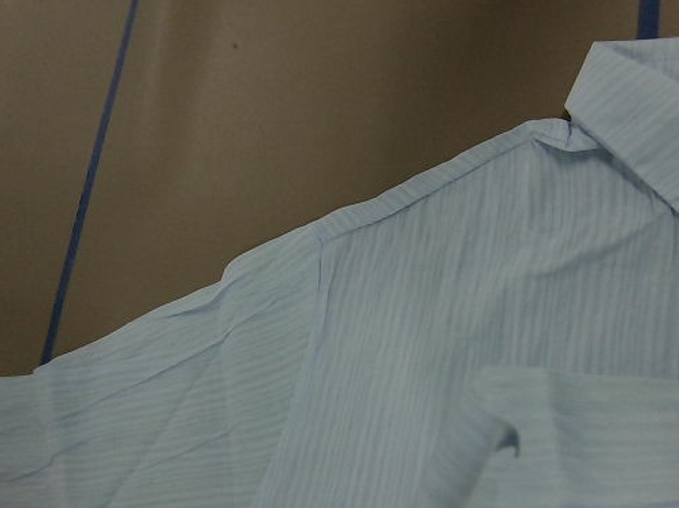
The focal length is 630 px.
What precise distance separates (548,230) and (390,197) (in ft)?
0.306

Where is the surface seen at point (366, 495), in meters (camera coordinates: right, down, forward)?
(0.014, 0.124, 0.327)

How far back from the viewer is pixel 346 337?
1.180 ft

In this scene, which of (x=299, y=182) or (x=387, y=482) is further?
(x=299, y=182)

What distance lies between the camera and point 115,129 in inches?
19.76

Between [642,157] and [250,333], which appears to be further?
[250,333]

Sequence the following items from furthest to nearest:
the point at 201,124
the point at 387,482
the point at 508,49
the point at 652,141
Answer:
the point at 201,124
the point at 508,49
the point at 387,482
the point at 652,141

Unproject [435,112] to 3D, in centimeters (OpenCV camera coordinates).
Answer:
(5.6, -8.3, 37.0)

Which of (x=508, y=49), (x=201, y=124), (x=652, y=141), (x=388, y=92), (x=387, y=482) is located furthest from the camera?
(x=201, y=124)

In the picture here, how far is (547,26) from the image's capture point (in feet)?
1.144

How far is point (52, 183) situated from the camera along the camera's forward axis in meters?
0.522

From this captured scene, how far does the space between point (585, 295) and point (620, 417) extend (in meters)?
0.058

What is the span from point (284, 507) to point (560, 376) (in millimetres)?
165

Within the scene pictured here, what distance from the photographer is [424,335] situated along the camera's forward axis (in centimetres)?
33.8

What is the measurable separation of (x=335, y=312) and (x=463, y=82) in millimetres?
153

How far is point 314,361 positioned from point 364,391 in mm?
37

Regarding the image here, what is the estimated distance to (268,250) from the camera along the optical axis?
400 millimetres

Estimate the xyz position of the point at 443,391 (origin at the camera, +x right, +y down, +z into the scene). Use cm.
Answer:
(5.3, 7.0, 32.4)

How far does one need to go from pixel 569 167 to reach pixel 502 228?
46 mm

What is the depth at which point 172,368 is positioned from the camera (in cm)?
41.4

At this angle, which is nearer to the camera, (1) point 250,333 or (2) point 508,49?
(2) point 508,49

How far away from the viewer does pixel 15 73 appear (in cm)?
58.8

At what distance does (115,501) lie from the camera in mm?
409
